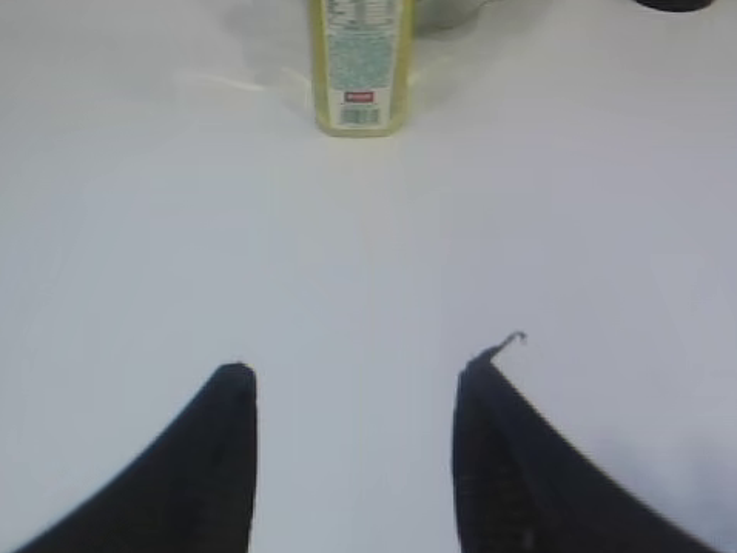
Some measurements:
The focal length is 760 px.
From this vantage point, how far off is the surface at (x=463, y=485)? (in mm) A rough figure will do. 114
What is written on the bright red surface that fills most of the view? The surface that fills most of the view is not bright red; it is a pale, whitish colour.
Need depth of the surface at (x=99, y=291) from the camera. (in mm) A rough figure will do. 412
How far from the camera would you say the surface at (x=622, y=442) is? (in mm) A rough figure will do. 377
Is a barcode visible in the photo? Yes, a barcode is visible.
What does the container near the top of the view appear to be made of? It appears to be made of clear plastic.
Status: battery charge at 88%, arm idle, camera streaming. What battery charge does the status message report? The status message reports a battery charge of 88%.
